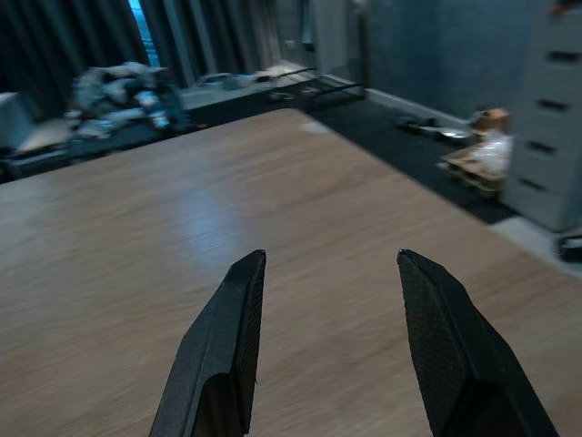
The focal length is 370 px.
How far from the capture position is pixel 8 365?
0.787 ft

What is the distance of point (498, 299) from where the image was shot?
22.3 centimetres

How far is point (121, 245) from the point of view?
0.348m

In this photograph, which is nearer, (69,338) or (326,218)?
(69,338)

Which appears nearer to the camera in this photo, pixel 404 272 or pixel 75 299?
pixel 404 272

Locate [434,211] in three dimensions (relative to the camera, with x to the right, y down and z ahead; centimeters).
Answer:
(12.0, -0.3, 31.3)

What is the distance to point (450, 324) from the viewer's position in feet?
0.242

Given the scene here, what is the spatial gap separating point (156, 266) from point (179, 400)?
267mm

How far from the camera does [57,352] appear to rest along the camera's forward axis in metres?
0.243

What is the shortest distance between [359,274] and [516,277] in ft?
0.324

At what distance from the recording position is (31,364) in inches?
9.34

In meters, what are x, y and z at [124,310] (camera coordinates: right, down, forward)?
(-0.124, 0.070, 0.270)

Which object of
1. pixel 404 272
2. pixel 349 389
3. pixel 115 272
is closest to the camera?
pixel 404 272

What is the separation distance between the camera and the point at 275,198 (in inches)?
14.95

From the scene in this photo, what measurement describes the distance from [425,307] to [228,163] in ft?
1.372

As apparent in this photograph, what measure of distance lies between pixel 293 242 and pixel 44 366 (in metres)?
0.190

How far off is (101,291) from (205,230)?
101 millimetres

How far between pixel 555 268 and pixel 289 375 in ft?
0.595

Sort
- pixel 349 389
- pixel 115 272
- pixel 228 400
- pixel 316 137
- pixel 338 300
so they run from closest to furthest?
pixel 228 400, pixel 349 389, pixel 338 300, pixel 115 272, pixel 316 137

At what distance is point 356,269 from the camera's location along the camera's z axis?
0.268 m

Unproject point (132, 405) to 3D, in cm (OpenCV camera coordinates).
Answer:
(-8.8, 10.4, 20.1)

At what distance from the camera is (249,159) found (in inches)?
18.83

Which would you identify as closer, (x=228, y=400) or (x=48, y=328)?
(x=228, y=400)
